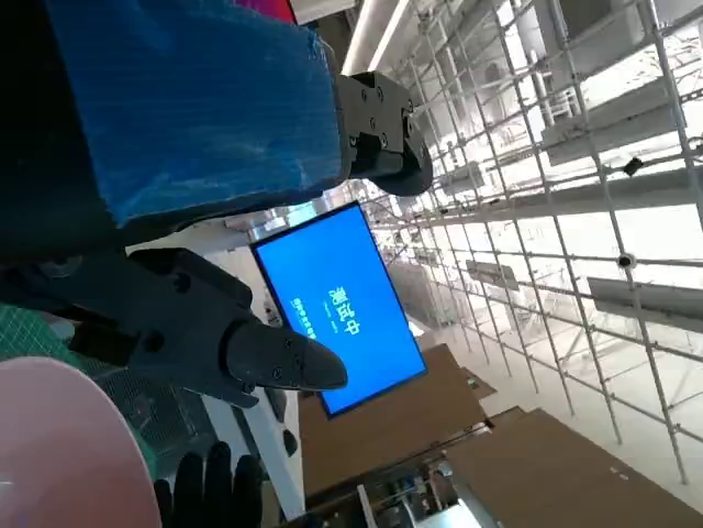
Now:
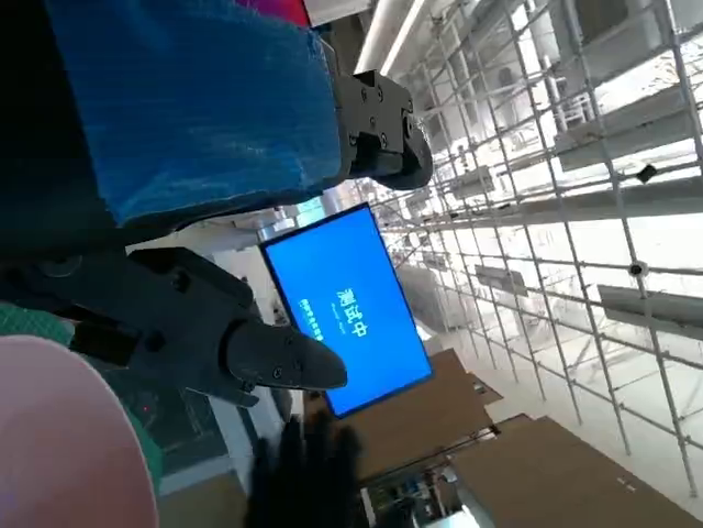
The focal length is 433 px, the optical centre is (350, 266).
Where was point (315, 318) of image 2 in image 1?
[308, 317]
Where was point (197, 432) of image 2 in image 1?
[191, 434]
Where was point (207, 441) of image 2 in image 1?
[202, 443]
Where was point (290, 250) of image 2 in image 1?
[281, 249]
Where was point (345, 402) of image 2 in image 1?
[339, 400]
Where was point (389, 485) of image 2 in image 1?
[386, 481]
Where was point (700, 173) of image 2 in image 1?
[685, 165]
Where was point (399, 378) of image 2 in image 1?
[393, 375]
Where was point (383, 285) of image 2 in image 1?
[375, 282]
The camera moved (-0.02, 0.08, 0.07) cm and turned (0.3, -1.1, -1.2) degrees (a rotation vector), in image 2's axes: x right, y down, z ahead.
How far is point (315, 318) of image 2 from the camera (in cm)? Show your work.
Same point in image 1: (308, 317)
Lens distortion: small
Without the rotation = (308, 317) rotated by (-0.3, 1.1, 1.2) degrees = (315, 318)
Shift in x = 315 − 315 = 0 px, too small to triangulate
Depth by eye ≈ 135.8 cm
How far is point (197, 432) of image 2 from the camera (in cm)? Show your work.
Same point in image 1: (191, 434)
Lens distortion: small
Without the rotation = (191, 434) rotated by (-0.3, 1.1, 1.2) degrees = (197, 432)
Shift in x = 197 − 197 = 0 px, too small to triangulate
Depth by eye ≈ 152.7 cm
